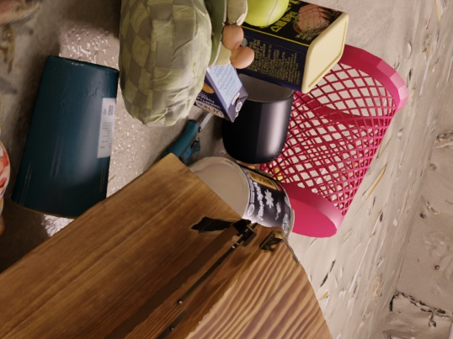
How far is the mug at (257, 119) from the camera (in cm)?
99.8
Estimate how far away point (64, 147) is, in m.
0.591
